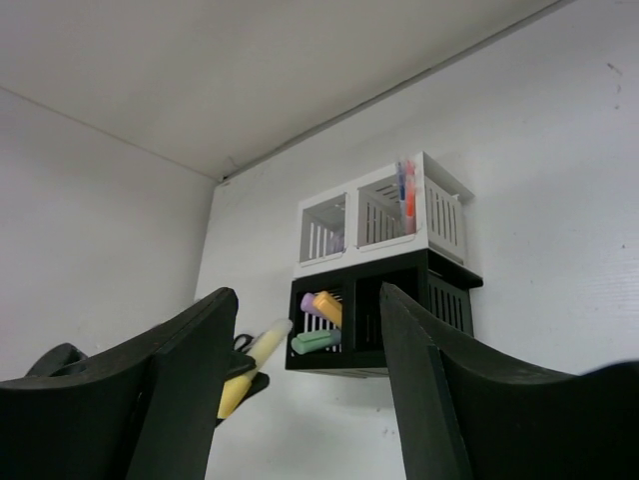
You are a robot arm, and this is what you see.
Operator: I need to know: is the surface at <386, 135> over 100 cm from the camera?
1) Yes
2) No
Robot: 2
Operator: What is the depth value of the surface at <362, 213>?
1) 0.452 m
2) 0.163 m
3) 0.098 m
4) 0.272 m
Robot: 1
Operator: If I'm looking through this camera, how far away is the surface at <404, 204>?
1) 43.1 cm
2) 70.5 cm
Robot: 1
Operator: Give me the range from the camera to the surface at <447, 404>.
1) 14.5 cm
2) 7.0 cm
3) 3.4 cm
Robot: 2
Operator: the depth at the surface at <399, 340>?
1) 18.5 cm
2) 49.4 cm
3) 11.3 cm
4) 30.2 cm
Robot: 3
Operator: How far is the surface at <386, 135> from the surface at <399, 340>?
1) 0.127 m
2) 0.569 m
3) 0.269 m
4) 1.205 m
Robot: 2
